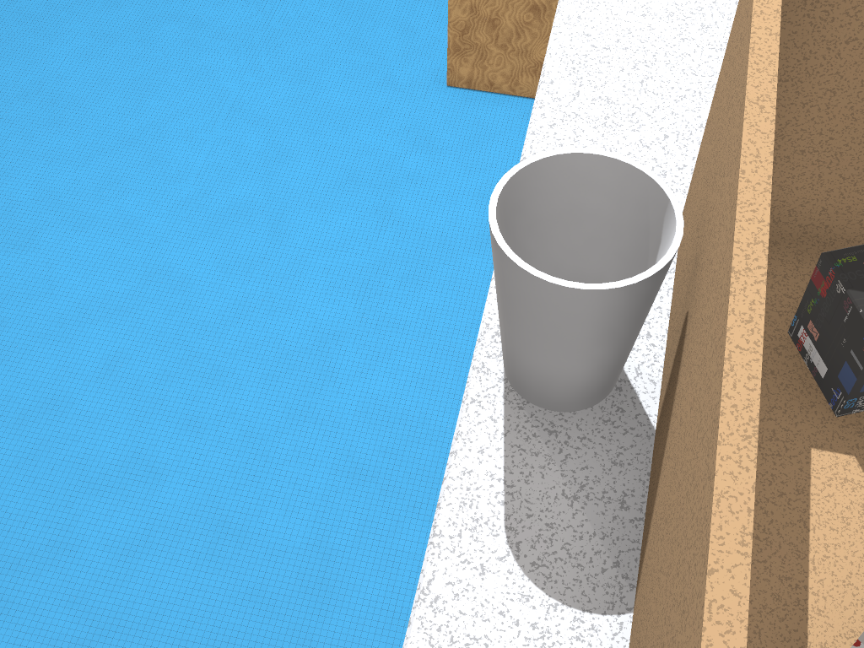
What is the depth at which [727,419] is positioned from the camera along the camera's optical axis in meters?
0.294

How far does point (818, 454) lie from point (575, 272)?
0.135 m

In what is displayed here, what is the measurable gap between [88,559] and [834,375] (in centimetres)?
118.8

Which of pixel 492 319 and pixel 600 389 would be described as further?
pixel 492 319

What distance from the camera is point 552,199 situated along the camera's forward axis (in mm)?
473

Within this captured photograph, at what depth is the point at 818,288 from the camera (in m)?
0.485

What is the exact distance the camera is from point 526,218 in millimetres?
473

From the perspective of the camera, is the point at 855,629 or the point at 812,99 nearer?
the point at 855,629

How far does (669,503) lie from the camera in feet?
1.245

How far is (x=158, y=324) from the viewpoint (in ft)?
5.551

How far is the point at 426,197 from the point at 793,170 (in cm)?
135.9

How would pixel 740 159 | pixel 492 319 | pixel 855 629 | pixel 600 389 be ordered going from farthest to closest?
pixel 492 319
pixel 600 389
pixel 855 629
pixel 740 159

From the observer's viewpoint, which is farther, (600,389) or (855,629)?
(600,389)

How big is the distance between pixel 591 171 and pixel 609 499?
0.141 meters

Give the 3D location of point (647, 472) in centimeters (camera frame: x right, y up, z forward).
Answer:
(9.5, -6.5, 47.9)

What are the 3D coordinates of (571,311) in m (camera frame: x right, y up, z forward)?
(0.055, 0.005, 0.426)

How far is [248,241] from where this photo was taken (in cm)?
179.9

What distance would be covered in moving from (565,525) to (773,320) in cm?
15.3

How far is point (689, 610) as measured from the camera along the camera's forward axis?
28.4 centimetres

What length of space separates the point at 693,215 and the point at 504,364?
11.1cm

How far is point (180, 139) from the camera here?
1949mm

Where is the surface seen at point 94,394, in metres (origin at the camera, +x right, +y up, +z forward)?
(-0.499, -0.104, 1.611)

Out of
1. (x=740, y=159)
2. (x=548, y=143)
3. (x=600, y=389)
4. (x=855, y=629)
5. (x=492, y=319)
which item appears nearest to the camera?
(x=740, y=159)
